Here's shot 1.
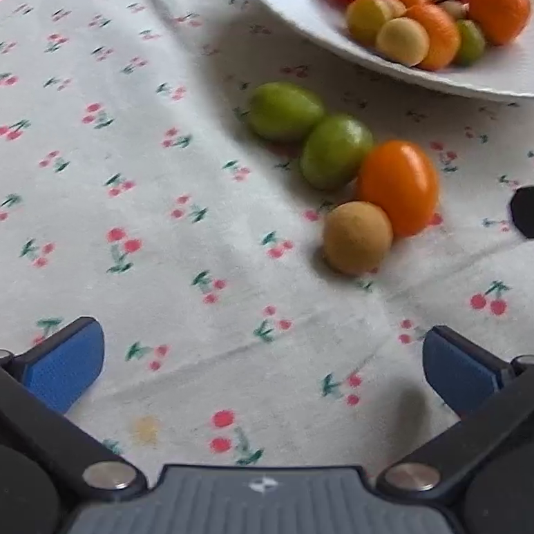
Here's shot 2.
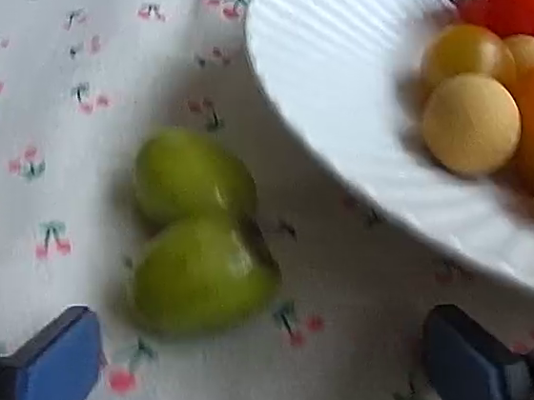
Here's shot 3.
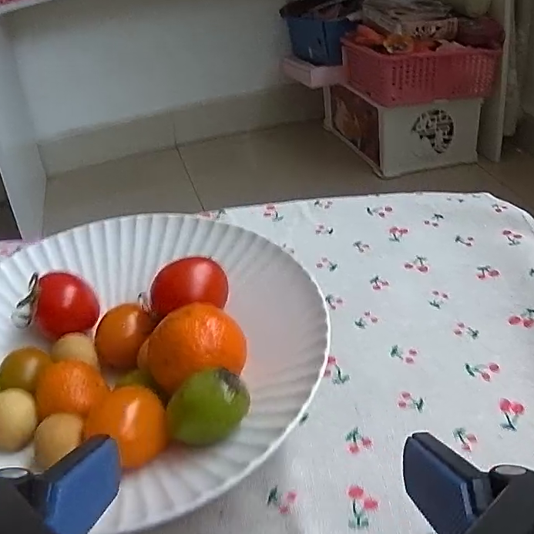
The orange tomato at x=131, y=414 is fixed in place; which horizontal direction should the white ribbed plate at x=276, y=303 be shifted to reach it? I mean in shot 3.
left
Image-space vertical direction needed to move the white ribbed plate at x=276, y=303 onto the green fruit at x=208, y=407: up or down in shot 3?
down
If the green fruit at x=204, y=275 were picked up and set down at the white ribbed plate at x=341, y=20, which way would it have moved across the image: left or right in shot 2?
right
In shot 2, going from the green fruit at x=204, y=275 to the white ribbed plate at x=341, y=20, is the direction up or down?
up
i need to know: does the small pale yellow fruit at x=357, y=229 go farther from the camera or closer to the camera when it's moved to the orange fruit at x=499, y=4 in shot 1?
farther
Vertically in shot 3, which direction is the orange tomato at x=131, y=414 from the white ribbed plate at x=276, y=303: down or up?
down
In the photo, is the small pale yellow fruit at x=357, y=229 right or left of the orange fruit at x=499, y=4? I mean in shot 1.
left
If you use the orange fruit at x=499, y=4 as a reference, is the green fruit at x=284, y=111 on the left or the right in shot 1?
left
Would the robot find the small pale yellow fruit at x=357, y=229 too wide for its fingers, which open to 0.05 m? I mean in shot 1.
no
